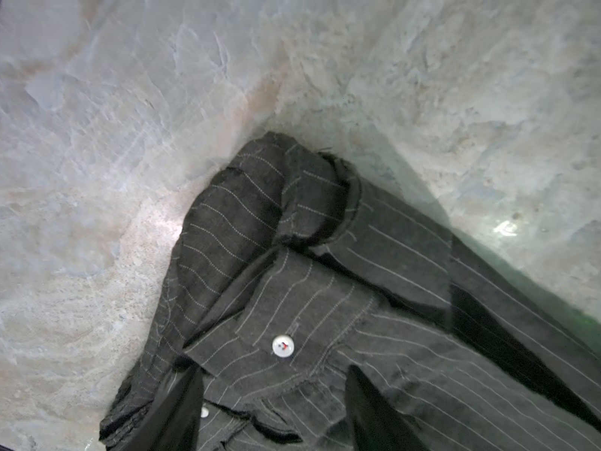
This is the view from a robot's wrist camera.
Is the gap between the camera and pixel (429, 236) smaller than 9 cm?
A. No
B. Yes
A
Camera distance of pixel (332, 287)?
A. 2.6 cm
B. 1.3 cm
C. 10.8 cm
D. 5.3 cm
C
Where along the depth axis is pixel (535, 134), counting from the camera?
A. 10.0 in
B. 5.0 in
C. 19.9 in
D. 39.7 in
B
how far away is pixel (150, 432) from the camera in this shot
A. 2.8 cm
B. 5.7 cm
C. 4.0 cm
B
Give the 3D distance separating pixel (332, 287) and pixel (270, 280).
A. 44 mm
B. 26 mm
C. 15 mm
B
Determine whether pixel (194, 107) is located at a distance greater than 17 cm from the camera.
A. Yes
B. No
B
